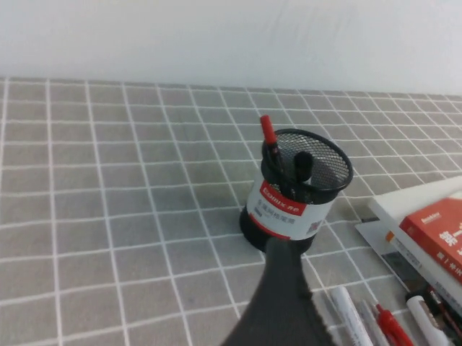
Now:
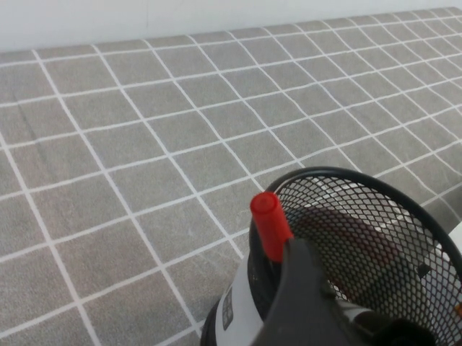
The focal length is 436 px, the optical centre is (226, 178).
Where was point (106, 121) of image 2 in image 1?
[216, 121]
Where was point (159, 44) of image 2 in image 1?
[253, 90]
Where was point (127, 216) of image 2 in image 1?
[217, 160]
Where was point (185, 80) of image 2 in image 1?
[262, 110]
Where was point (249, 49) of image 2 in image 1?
[307, 100]
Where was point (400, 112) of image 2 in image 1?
[401, 149]
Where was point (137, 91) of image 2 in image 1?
[235, 111]
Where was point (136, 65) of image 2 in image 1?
[237, 99]
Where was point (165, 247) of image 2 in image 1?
[232, 176]
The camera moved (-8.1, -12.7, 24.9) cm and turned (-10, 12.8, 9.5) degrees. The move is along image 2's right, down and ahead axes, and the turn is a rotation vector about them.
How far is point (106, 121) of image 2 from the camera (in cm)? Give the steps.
Same point in image 1: (216, 121)
Lens distortion: small
Without the rotation = (216, 121) rotated by (10, -12.8, -9.5) degrees = (97, 49)
Disparity in y = 49 - 121 = -72 px
Pixels from centre = 49 - 178 = -129 px
Depth = (focal length · move down - pixels from centre · move ahead) / disparity = (436 · (-12.7) - (-129) · 24.9) / (-72) = (-5537.2 - (-3212.1)) / (-72) = -2325.1 / (-72) = 32.3 cm
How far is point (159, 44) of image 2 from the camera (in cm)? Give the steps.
Same point in image 1: (253, 90)
Lens distortion: small
Without the rotation = (253, 90) rotated by (10, -12.8, -9.5) degrees = (131, 10)
Disparity in y = 10 - 44 = -34 px
Pixels from centre = 10 - 178 = -168 px
Depth = (focal length · move down - pixels from centre · move ahead) / disparity = (436 · (-12.7) - (-168) · 24.9) / (-34) = (-5537.2 - (-4183.2)) / (-34) = -1354 / (-34) = 39.8 cm
